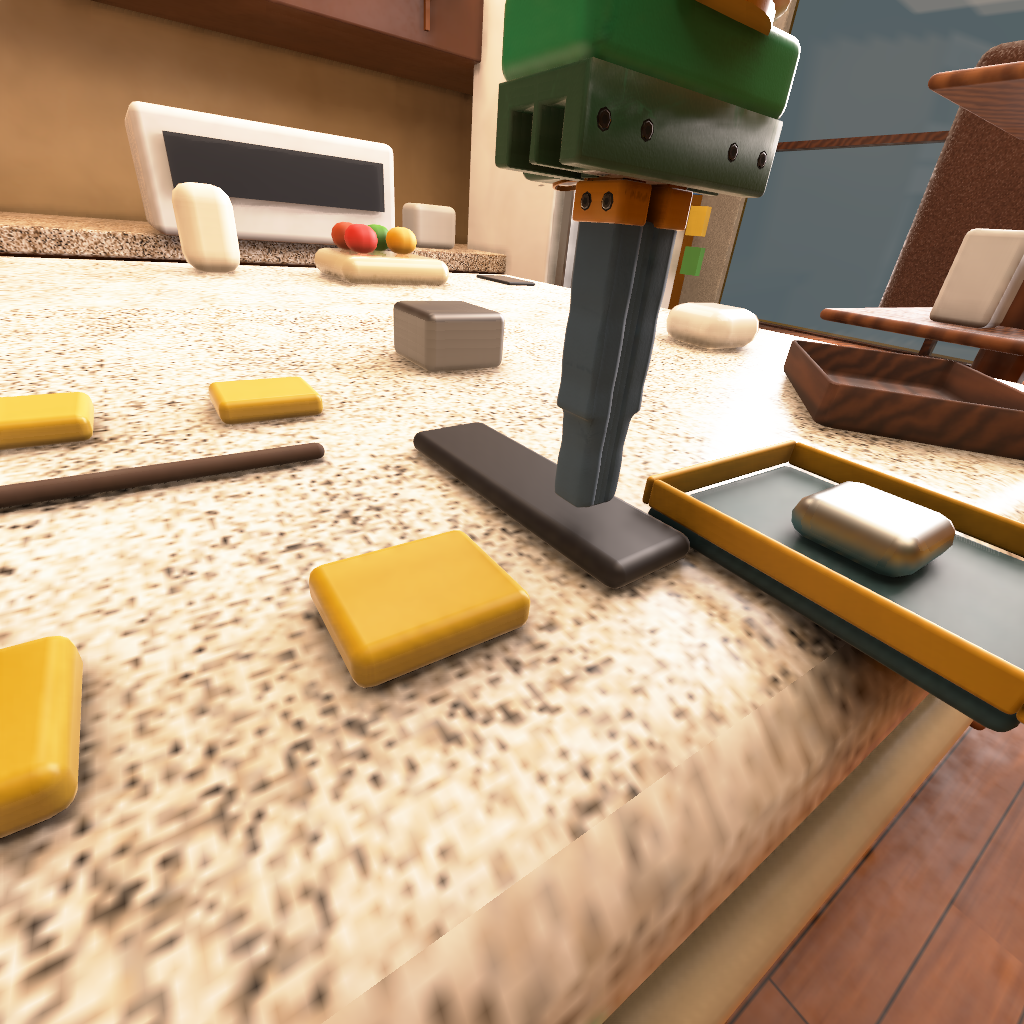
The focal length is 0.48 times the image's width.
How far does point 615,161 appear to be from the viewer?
0.428 feet

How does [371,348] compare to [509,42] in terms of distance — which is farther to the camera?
[371,348]

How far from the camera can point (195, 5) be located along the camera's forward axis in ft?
6.524

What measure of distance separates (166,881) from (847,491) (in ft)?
0.846

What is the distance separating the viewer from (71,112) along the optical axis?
2141 mm

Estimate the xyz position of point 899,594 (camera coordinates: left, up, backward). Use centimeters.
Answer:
(-14.5, -3.1, -19.1)

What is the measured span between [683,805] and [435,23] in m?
3.013

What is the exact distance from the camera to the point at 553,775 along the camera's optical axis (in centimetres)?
12.9

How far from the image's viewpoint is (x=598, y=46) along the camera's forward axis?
0.378ft

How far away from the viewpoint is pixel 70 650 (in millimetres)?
133

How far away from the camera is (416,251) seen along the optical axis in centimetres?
225.5

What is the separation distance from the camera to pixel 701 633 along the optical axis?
0.177m

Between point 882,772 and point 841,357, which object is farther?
point 841,357

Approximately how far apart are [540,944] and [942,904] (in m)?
1.346

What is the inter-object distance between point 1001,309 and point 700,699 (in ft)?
3.758

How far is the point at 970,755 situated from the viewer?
4.164 ft

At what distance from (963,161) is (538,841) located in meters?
2.700

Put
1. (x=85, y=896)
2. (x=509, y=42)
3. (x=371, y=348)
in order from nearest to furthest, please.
(x=85, y=896)
(x=509, y=42)
(x=371, y=348)

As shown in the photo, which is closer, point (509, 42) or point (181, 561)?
point (509, 42)

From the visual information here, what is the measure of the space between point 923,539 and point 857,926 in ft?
3.739

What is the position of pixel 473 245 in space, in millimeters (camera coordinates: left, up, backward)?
(205, 1418, -2718)

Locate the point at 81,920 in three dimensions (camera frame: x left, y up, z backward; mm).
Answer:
(79, -75, -94)

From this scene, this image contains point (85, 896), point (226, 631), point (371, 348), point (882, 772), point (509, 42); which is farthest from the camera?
point (371, 348)
